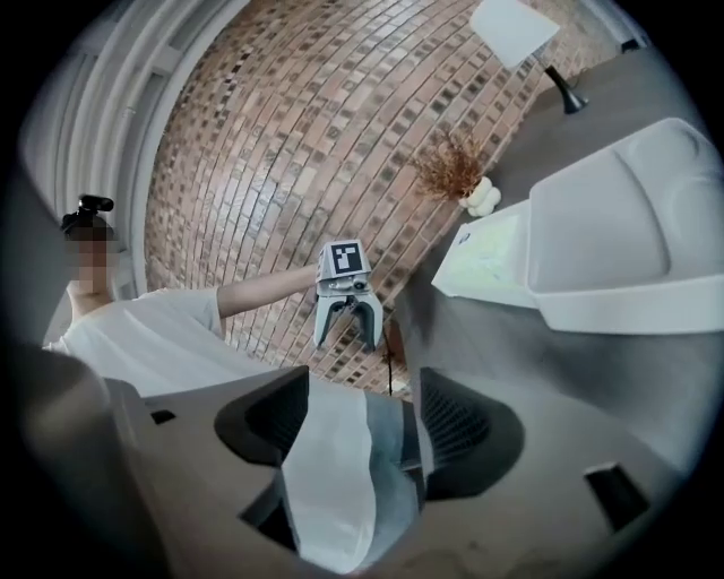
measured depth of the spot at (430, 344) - 14.0 in
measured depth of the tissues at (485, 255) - 8.2 in
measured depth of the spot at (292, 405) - 2.8 in
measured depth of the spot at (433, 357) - 12.7 in
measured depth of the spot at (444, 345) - 12.5 in
